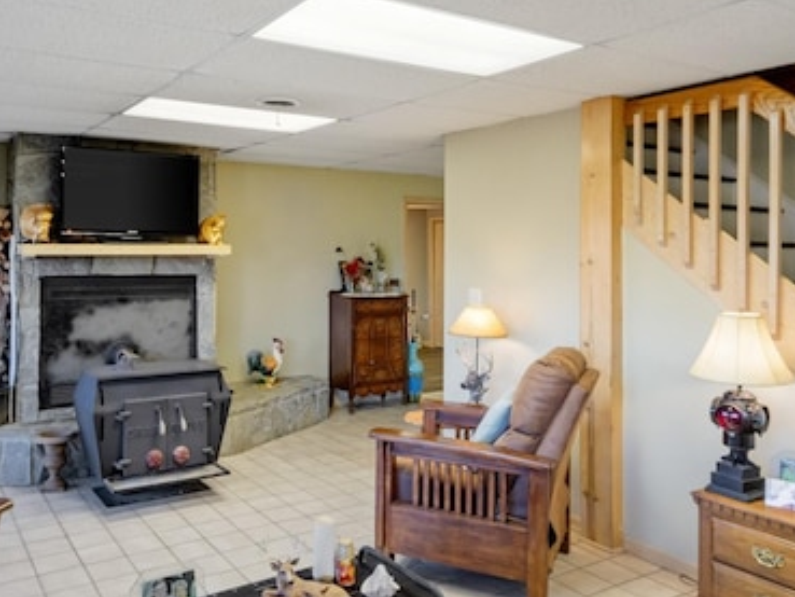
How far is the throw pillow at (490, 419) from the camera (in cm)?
335.0
